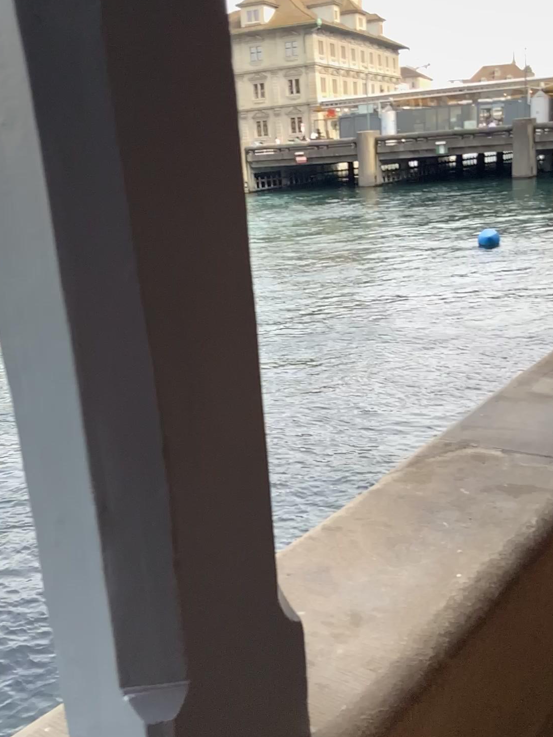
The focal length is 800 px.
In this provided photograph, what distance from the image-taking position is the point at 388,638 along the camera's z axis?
1283mm

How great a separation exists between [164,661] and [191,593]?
8 centimetres

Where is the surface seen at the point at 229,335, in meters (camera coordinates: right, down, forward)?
(-0.05, -0.03, 0.85)

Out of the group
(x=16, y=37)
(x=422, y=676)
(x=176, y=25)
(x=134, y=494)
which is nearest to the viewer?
(x=16, y=37)

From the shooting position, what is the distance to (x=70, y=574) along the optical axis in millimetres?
876

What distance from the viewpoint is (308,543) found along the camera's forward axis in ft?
5.25

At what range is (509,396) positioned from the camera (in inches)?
91.7

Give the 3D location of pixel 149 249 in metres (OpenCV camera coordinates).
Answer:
(-0.12, -0.11, 0.76)

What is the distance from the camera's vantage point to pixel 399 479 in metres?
1.84

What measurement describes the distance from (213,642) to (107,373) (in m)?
0.35

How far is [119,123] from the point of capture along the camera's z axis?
71cm

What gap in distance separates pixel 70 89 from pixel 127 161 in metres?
0.07

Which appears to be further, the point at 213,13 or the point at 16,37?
the point at 213,13

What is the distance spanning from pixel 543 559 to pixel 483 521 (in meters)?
0.15

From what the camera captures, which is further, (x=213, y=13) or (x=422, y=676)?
(x=422, y=676)

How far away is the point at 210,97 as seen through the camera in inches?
30.7

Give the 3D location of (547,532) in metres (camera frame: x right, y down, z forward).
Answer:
(0.56, 0.34, 1.64)

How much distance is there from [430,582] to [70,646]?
0.72 meters

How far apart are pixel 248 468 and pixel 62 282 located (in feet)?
1.01

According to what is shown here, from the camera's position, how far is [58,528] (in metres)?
0.87

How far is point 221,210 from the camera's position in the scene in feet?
2.67

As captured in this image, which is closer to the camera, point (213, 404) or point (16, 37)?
point (16, 37)

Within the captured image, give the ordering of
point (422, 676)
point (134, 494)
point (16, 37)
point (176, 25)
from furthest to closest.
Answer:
point (422, 676) > point (134, 494) > point (176, 25) > point (16, 37)
